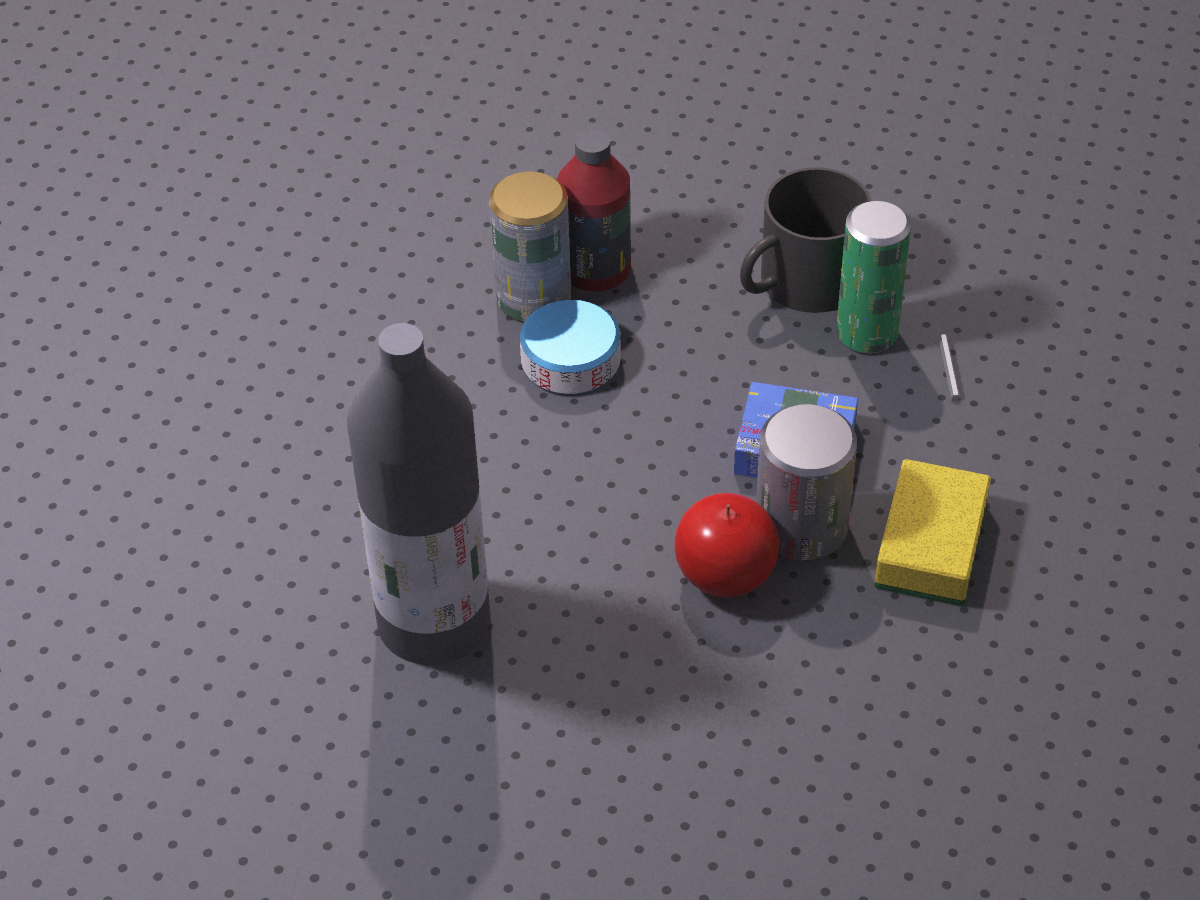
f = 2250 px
Operator: Which is nearer in depth, the point at (573, 304) or the bottle located at (420, 504)?
Robot: bottle located at (420, 504)
Operator: Which is nearer in depth, the sponge located at (932, 532) or the point at (1180, 221)?
Robot: sponge located at (932, 532)
Operator: Which is nearer in depth, the point at (305, 240) or the can located at (807, 479)?
Robot: can located at (807, 479)
Operator: So how far away from us is the point at (890, 265) in this picture, in feet? No need to be exact. Digits only.
Robot: 6
Operator: From where this photo was taken, how far away is the point at (583, 202), in feet? No need to be exact. Digits only.
Robot: 6
Operator: What's the depth of the point at (917, 555) in this frame, in feet? No need to be exact. Digits only.
Robot: 6
Operator: In this picture, how far from the camera is the point at (940, 486), in feet? No need to be exact. Digits only.
Robot: 6
Operator: Please determine how far apart the can located at (807, 479) and the bottle located at (420, 504) are. I need it in feet. No need to be exact. Digits only.
Robot: 1
